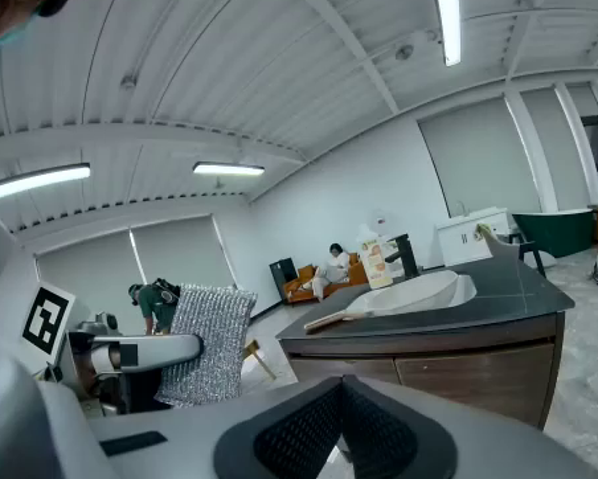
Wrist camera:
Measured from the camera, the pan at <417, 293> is 2 feet away.
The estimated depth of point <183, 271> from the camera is 12 feet.
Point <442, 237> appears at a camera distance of 8 feet.
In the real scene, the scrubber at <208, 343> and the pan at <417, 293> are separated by 2 feet, point to point.
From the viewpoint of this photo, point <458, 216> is 8 feet away.
